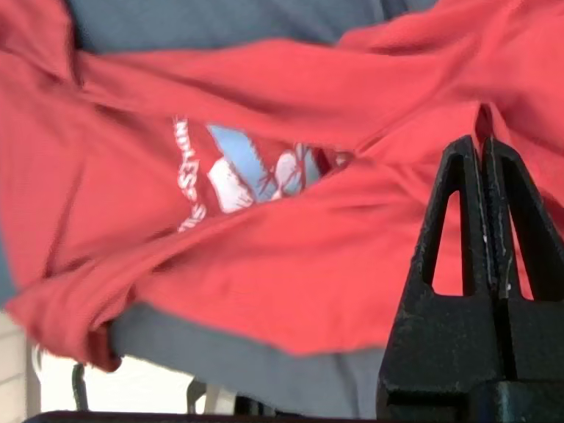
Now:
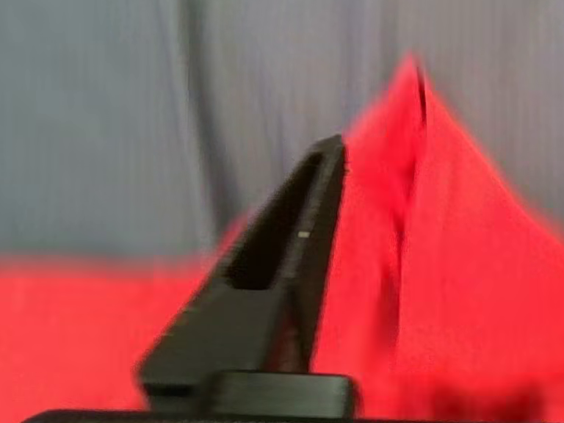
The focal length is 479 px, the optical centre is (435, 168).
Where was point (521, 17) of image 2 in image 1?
out of view
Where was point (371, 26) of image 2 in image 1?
out of view
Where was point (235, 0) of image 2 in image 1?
out of view
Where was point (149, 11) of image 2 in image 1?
out of view
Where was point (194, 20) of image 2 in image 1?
out of view
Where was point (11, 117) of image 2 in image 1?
out of view
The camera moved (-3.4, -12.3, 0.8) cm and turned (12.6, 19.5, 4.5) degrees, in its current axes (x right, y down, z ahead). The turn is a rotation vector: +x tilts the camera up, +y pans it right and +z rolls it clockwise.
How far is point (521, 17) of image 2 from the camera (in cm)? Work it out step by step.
In image 1: out of view, so can't triangulate
Estimated depth ≈ 29.6 cm
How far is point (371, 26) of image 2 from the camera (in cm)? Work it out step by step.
In image 1: out of view, so can't triangulate
Estimated depth ≈ 30.0 cm
